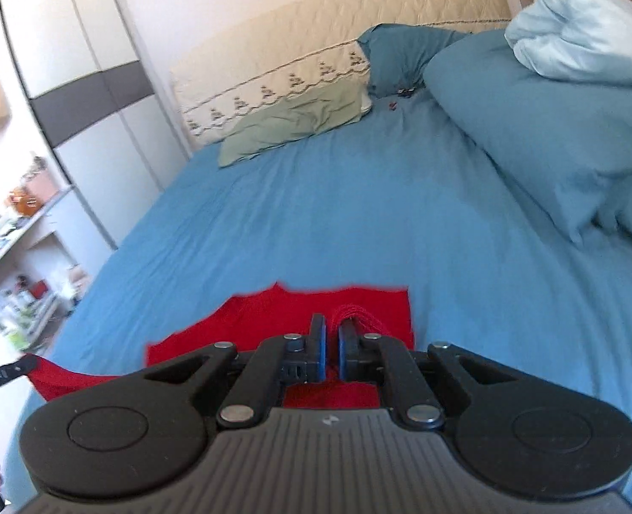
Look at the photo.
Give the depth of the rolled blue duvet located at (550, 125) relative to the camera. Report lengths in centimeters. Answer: roughly 35.8 cm
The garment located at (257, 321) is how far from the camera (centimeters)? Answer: roughly 50.2 cm
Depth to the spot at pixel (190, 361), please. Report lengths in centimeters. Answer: roughly 8.1 cm
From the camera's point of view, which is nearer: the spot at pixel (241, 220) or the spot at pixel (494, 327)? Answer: the spot at pixel (494, 327)
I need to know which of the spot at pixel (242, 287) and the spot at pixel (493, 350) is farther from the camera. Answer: the spot at pixel (242, 287)
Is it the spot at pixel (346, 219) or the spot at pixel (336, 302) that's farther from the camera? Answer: the spot at pixel (346, 219)
